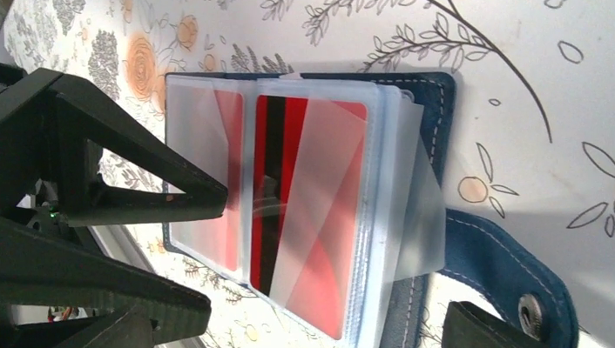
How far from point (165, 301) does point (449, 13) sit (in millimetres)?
118

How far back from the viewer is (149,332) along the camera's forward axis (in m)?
0.10

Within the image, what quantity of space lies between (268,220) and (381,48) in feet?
0.26

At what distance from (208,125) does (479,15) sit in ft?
0.39

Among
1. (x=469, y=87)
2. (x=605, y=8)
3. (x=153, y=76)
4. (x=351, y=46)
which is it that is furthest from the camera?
(x=153, y=76)

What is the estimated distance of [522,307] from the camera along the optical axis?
105mm

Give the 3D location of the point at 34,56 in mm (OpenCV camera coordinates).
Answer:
(-290, -124, 388)

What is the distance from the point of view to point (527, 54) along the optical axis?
0.331 ft

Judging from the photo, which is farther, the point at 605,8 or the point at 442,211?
the point at 442,211

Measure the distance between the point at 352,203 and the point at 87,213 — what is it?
4.72 inches

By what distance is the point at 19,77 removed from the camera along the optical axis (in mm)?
143

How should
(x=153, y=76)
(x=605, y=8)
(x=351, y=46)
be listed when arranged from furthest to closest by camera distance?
(x=153, y=76)
(x=351, y=46)
(x=605, y=8)

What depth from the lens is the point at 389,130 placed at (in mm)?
114

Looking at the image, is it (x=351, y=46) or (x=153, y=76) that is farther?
(x=153, y=76)

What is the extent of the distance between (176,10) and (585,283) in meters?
0.21

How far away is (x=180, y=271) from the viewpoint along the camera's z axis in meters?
0.23

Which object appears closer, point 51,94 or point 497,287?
point 497,287

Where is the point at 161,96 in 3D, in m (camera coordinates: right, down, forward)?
(-0.089, -0.047, 0.225)

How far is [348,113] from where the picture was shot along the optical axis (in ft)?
0.40

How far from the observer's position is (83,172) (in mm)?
152

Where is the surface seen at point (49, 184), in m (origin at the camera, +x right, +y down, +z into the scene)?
(-0.112, 0.005, 0.156)

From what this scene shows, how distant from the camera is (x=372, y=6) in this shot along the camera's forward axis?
12.8 cm

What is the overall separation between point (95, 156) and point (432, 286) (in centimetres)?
14.4
